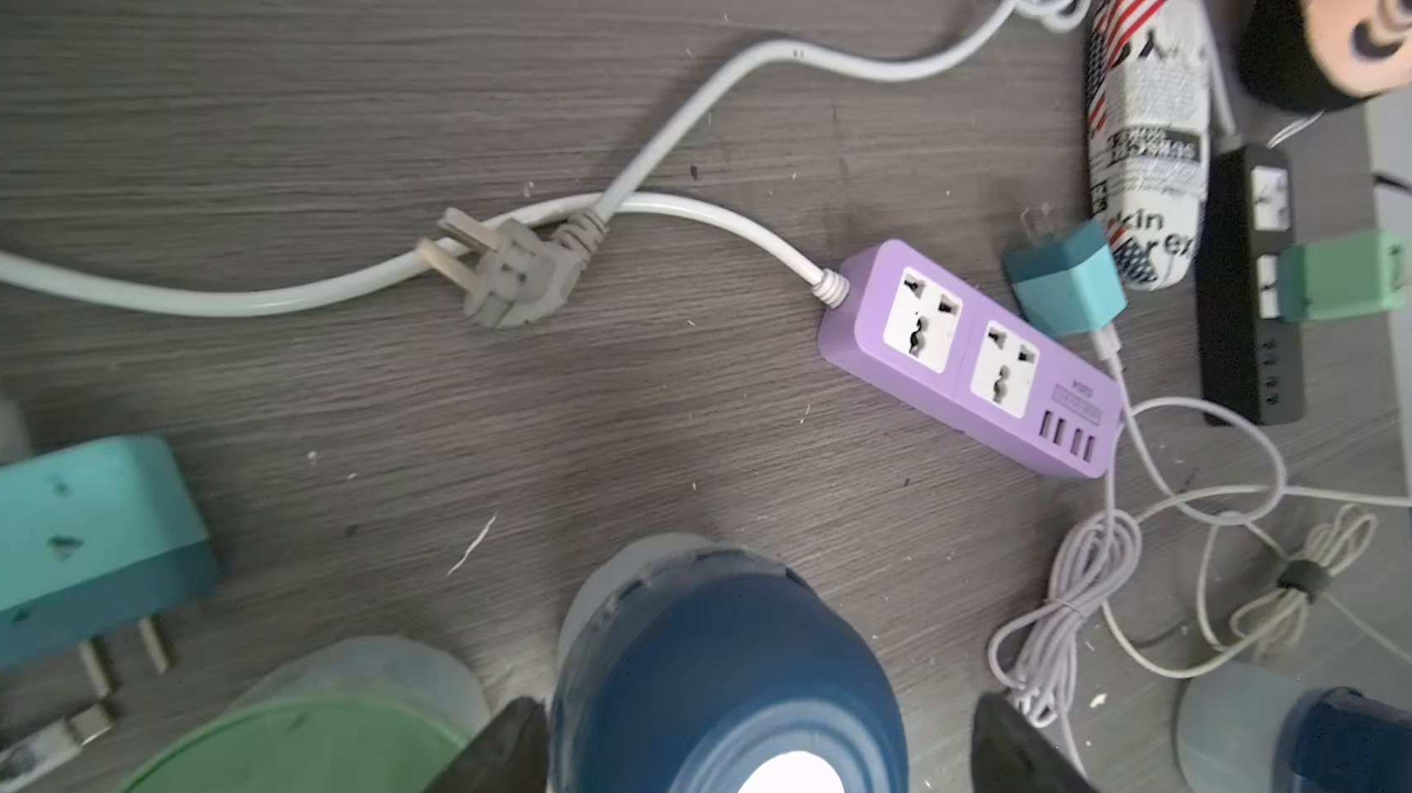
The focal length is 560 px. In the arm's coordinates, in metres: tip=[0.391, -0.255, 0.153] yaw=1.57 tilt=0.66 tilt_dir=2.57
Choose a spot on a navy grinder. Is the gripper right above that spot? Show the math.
Navy grinder: at (728, 740)
Going straight down, the gripper lands at: (708, 687)
Gap right in the image: about 0.004 m
Gap up in the image: about -0.009 m
Image right, in the arm's axes = (cos(yaw), sin(yaw)) = (cos(1.57), sin(1.57)) = (0.001, 1.000)
Image up, in the arm's axes = (-sin(yaw), cos(yaw)) = (-1.000, 0.001)
Move = gap right * image right + gap up * image up = 0.004 * (0.001, 1.000) + (-0.009) * (-1.000, 0.001) = (0.009, 0.004) m
Goal = tip + move = (0.391, -0.255) + (0.009, 0.004) = (0.400, -0.251) m
Distance to move = sqrt(0.009^2 + 0.004^2) = 0.010 m
Lined up (within 0.02 m)? 0.010 < 0.02, so yes
